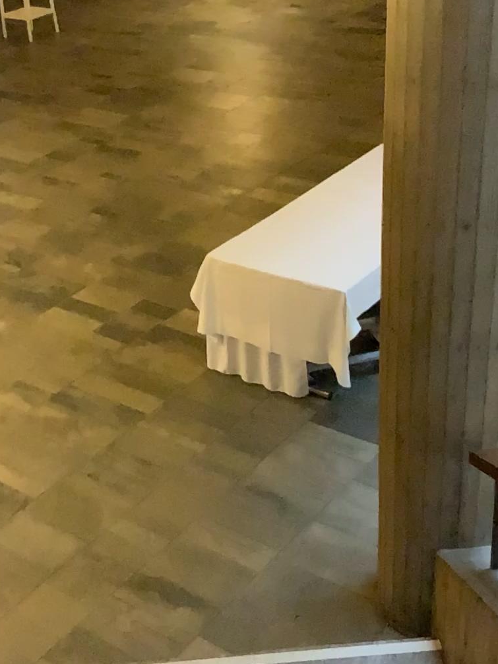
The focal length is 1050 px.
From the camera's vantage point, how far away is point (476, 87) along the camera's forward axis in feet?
10.1

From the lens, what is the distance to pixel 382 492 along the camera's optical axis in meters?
3.99

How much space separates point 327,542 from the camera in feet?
15.6

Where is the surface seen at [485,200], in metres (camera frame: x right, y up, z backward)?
(0.71, 0.39, -3.23)

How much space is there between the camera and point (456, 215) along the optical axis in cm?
328

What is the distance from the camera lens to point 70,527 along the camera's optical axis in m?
4.92

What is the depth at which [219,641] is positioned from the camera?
4.15 meters

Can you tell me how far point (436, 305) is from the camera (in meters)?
3.43

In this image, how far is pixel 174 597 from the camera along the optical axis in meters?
4.43

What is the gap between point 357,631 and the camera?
4.15 m
